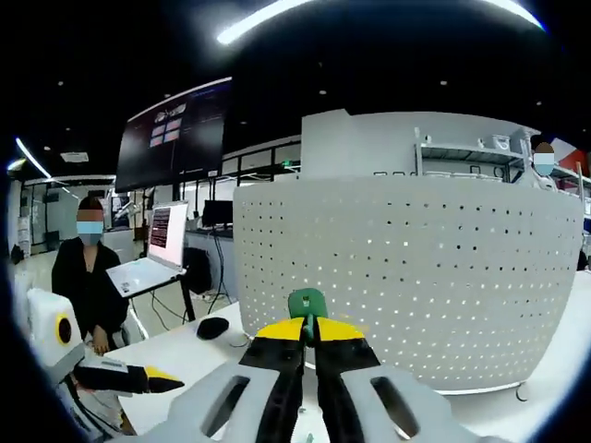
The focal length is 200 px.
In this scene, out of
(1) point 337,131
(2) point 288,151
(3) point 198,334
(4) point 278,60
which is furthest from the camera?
(2) point 288,151

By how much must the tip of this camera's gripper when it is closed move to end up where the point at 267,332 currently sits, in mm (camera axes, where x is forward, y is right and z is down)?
(-45, -30, -4)

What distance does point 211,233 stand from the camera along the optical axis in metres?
2.486

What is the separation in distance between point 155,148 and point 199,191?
4.934 m

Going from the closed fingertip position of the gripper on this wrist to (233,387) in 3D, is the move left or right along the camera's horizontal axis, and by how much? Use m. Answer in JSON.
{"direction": "left", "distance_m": 0.036}

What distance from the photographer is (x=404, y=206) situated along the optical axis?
0.770 ft

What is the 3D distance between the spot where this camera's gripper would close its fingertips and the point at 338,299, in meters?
0.182

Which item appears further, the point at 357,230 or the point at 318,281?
the point at 318,281

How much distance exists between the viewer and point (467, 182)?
0.606 ft

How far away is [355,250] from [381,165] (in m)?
2.593

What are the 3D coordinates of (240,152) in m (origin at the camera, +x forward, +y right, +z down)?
(4.402, -1.637, -1.830)

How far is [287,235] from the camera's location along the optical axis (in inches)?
13.24

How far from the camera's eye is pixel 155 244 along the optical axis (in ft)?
2.117

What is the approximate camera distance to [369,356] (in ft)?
0.201

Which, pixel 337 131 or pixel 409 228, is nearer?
pixel 409 228

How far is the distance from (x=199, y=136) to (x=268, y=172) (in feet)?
12.526

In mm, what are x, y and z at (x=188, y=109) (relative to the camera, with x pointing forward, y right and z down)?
(482, -398, -396)

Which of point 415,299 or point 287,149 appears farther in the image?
point 287,149

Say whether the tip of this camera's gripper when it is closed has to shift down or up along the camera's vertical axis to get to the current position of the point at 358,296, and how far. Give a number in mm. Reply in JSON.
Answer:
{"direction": "down", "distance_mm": 51}

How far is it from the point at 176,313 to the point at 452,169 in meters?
3.792

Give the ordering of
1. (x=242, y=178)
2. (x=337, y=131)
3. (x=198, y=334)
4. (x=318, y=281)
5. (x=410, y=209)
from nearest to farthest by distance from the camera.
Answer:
(x=410, y=209), (x=318, y=281), (x=198, y=334), (x=337, y=131), (x=242, y=178)

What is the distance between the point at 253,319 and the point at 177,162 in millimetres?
515

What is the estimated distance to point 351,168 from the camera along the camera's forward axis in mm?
2704

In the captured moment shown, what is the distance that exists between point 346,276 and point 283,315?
16.2 cm

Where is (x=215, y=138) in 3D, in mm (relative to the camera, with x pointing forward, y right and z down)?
(485, -266, -256)

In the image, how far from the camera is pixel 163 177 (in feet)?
1.665

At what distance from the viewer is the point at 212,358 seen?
1.070ft
